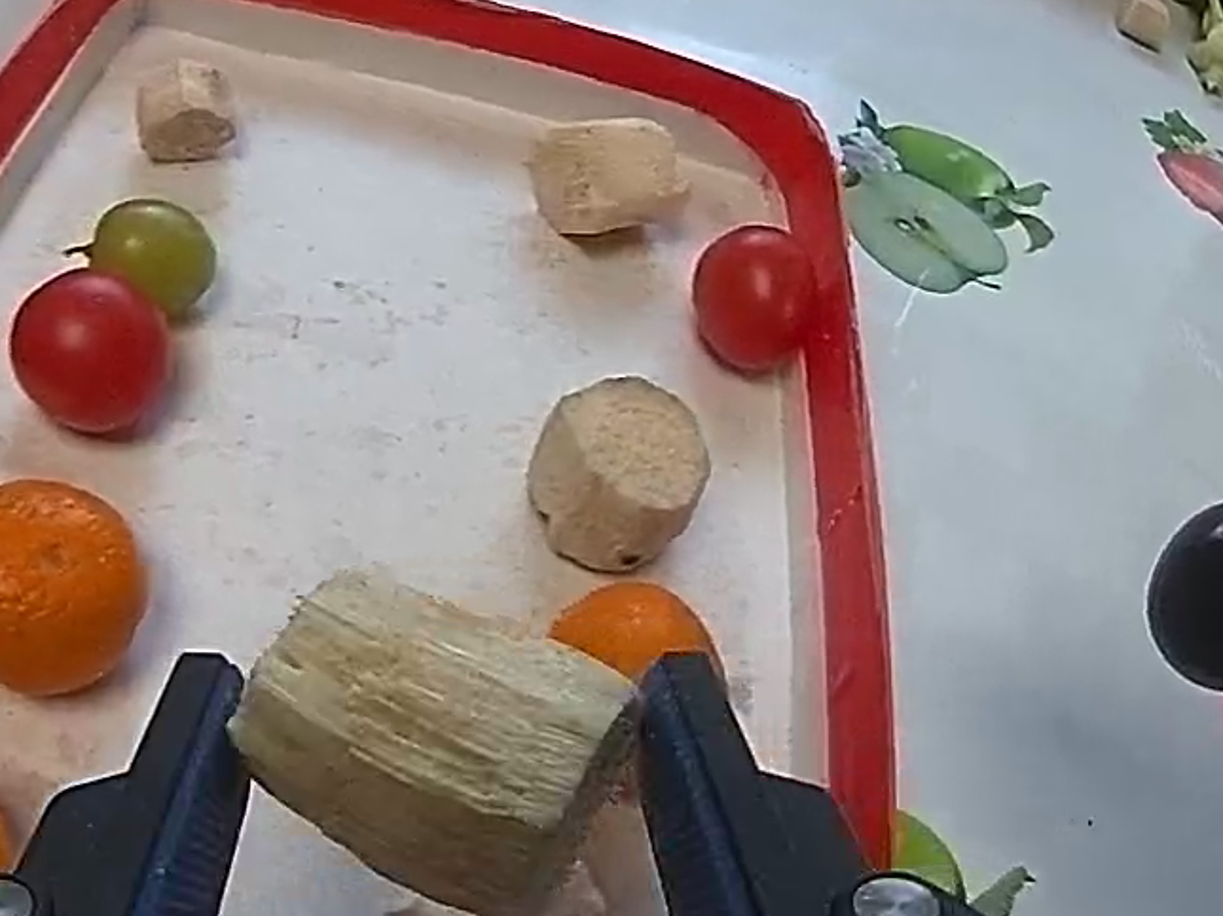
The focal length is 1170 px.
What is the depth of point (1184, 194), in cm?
39.6
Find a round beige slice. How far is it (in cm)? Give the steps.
Pixel: (617, 475)
Opposite edges: (572, 562), (659, 387)
Apparent size = sqrt((659 - 572)^2 + (562 - 387)^2) = 195 px
True size ≈ 3.8 cm
Distance = focal length * true size / apparent size = 1170 * 3.8 / 195 = 22.8 cm
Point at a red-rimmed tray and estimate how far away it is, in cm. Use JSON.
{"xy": [833, 351], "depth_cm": 25.9}
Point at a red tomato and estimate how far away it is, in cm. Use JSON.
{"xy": [91, 351], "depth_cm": 21.7}
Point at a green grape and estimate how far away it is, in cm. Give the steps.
Pixel: (152, 251)
Opposite edges: (102, 213), (209, 288)
Apparent size = sqrt((209 - 102)^2 + (288 - 213)^2) = 131 px
True size ≈ 2.8 cm
Distance = focal length * true size / apparent size = 1170 * 2.8 / 131 = 25.0 cm
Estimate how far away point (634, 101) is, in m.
0.325
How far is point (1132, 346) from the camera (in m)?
0.321
